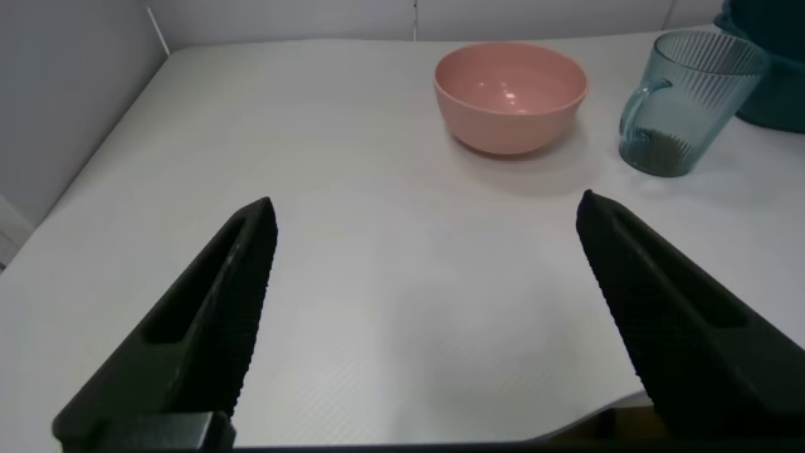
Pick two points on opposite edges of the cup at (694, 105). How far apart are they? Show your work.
Physical size ~ 8.2 cm
Edges: (645, 69), (723, 127)
Apparent size = sqrt((723 - 645)**2 + (127 - 69)**2) = 97 px
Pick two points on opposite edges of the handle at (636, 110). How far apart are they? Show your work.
Physical size ~ 5.2 cm
Edges: (621, 133), (658, 80)
Apparent size = sqrt((658 - 621)**2 + (133 - 80)**2) = 65 px
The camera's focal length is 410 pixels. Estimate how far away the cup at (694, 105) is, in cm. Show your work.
Distance from the camera = focal length * physical size / apparent size = 410 * 8.2 / 97 = 34.7 cm
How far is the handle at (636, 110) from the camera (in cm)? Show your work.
Distance from the camera = focal length * physical size / apparent size = 410 * 5.2 / 65 = 32.8 cm
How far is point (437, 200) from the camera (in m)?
0.37
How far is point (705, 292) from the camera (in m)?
0.08
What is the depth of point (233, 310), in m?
0.09
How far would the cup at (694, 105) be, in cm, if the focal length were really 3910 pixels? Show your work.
Distance from the camera = focal length * physical size / apparent size = 3910 * 8.2 / 97 = 330.5 cm
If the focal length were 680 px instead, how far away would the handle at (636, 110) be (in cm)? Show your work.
Distance from the camera = focal length * physical size / apparent size = 680 * 5.2 / 65 = 54.4 cm
